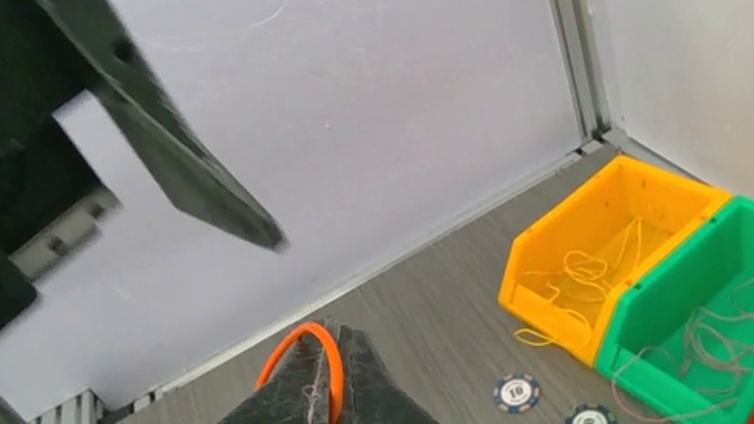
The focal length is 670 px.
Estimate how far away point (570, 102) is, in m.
0.821
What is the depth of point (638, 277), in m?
0.527
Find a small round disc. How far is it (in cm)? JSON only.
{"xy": [591, 423], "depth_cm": 54.0}
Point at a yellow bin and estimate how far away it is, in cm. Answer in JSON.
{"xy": [591, 246], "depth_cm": 64.7}
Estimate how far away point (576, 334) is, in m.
0.557
